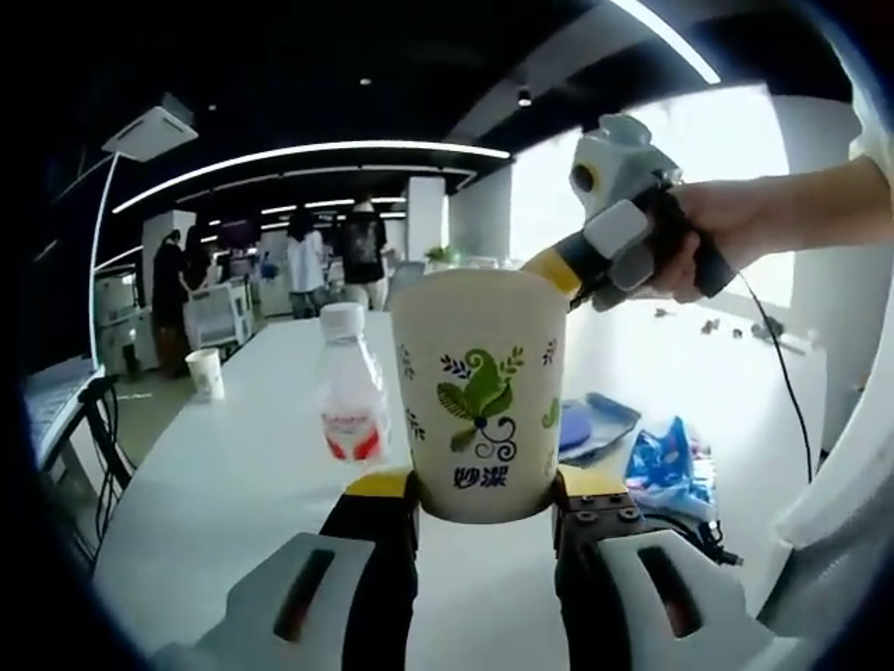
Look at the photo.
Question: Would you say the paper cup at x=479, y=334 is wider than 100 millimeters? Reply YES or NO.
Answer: NO

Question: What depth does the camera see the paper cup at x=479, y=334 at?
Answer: approximately 80 millimeters

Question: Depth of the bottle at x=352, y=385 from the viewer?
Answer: approximately 190 millimeters

